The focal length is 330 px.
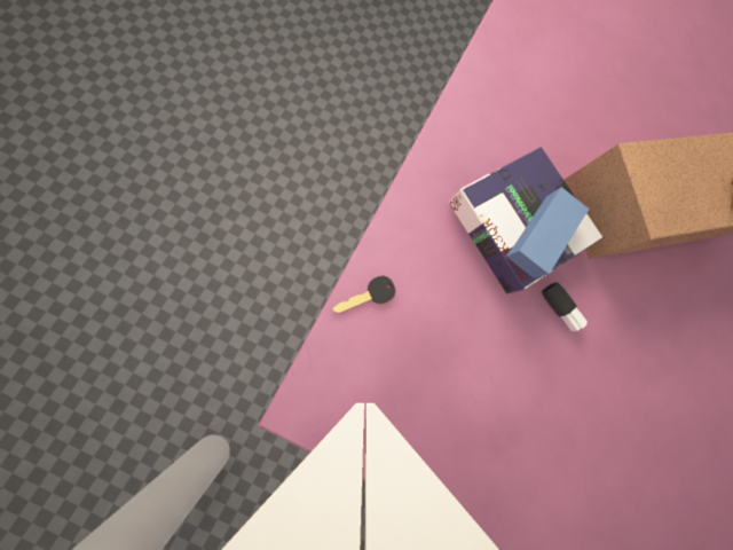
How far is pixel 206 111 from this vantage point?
103.2cm

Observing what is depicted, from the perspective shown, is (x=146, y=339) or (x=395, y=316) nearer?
(x=395, y=316)

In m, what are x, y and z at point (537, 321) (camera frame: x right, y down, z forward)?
(0.137, 0.037, 0.264)

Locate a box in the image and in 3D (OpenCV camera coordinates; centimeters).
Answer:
(511,211), at (11.1, -4.9, 25.2)

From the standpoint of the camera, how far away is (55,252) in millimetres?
889

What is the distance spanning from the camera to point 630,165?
23.8cm

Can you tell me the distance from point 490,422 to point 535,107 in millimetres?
280

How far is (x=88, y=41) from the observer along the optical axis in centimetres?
102.0

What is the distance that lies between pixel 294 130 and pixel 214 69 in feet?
1.07

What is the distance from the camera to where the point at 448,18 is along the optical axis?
124.9 cm

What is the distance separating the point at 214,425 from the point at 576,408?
34.60 inches

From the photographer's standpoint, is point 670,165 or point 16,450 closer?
point 670,165

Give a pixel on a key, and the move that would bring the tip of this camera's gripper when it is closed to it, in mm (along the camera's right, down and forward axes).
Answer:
[372,293], offset (5, -46, 108)

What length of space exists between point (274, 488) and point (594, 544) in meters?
0.82

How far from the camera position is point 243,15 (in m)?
1.12

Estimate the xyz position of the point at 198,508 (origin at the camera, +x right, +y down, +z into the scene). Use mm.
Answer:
(-420, 583, 823)

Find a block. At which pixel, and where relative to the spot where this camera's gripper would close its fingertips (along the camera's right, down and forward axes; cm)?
[548, 233], offset (13.0, -9.0, 9.7)

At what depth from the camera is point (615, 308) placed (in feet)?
0.91

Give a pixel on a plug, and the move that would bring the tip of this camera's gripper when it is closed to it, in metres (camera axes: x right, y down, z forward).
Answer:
[564,306], offset (0.155, -0.036, 0.120)

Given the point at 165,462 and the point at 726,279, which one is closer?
the point at 726,279

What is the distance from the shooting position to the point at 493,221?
0.813 ft
